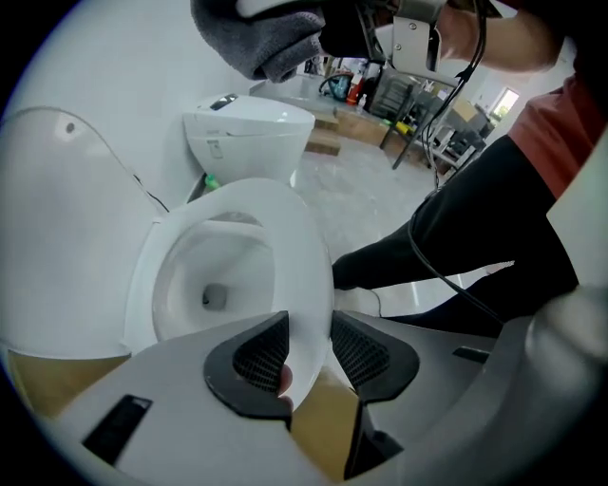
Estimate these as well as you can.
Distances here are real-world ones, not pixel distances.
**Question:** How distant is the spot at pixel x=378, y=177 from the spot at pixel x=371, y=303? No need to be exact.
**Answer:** 105 cm

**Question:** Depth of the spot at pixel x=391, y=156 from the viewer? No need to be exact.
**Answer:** 137 cm

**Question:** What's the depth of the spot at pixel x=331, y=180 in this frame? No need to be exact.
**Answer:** 99 cm

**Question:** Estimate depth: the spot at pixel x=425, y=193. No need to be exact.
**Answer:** 123 cm

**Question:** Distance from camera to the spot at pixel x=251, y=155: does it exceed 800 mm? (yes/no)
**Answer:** no

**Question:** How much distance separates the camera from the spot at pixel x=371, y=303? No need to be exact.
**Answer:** 70 cm

